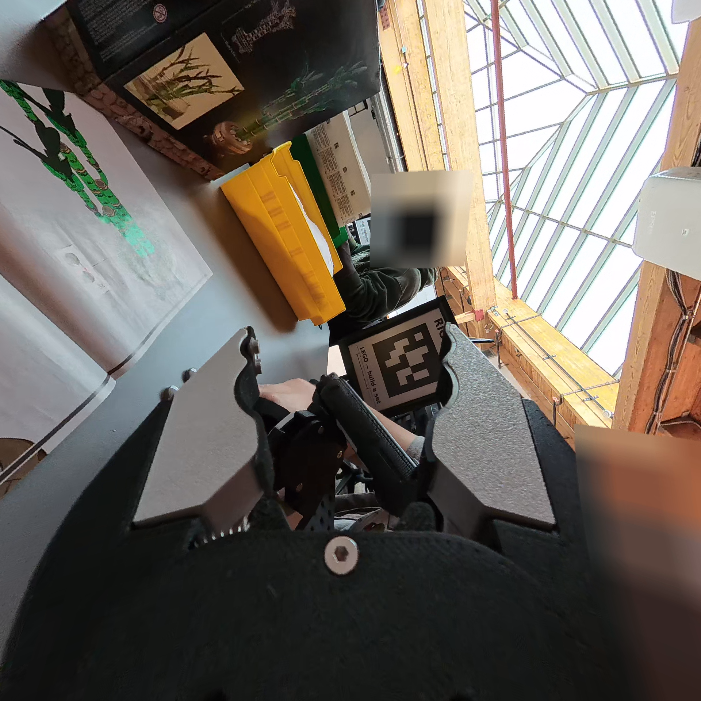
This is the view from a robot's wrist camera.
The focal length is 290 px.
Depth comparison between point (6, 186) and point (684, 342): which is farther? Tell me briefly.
That would be point (684, 342).

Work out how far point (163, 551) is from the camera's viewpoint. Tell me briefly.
0.05 meters from the camera.

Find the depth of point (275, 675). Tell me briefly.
I'd estimate 0.04 meters.

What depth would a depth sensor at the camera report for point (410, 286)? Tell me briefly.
The depth is 1.20 meters.

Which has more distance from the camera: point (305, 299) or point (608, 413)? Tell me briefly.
Probably point (608, 413).

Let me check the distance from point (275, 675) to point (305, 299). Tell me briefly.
About 0.55 meters, straight-line.

